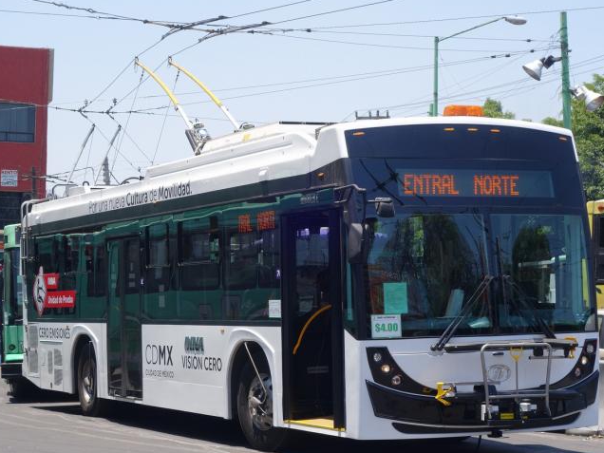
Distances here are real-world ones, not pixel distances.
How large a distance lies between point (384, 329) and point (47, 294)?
9754 mm

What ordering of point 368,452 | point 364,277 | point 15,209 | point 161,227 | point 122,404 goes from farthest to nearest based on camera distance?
point 15,209 > point 122,404 > point 161,227 > point 368,452 > point 364,277

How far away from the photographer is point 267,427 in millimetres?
12631

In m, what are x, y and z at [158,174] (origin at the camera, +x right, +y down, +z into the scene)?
(-1.89, -0.69, 15.69)

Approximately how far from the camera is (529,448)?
42.8ft

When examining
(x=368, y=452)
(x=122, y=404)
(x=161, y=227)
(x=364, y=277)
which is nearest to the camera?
(x=364, y=277)

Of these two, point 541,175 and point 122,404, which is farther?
point 122,404

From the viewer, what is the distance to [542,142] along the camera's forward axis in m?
11.8

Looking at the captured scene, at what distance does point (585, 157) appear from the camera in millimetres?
53964

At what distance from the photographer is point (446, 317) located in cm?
1092

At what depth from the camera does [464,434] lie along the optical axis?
10.8m

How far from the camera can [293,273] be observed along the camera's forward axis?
1218 centimetres

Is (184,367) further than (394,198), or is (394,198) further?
(184,367)

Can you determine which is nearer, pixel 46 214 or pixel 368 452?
pixel 368 452

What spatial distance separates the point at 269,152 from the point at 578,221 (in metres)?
3.39

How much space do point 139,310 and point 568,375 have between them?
21.1 feet

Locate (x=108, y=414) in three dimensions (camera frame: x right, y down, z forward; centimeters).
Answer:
(-292, 284, 1799)

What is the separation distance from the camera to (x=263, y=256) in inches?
496

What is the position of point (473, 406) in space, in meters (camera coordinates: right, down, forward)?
(1.55, 1.63, 10.76)

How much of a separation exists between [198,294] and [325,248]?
2754mm

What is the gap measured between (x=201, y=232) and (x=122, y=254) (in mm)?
2678

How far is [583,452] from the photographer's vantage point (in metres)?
12.8

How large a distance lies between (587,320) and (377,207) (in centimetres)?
245
